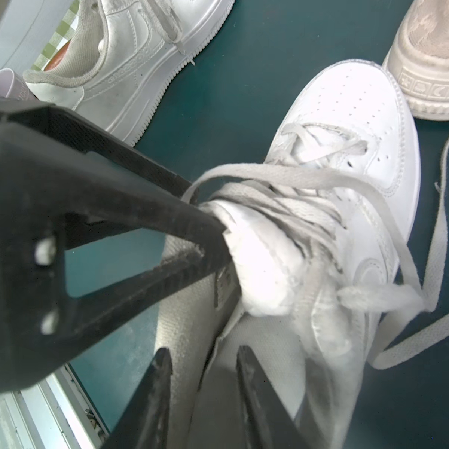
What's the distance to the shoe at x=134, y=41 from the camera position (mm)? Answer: approximately 261 millimetres
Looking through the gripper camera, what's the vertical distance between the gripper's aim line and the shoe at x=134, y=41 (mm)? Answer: up by 127 millimetres
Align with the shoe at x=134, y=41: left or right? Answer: left
